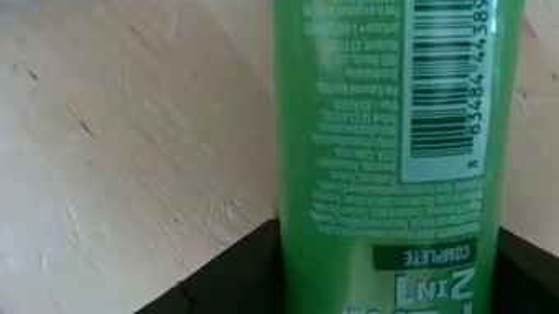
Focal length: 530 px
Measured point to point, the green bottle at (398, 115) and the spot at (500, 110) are 17 mm apart.
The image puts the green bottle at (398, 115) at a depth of 73 mm.
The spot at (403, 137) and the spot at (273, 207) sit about 38 mm from each other.
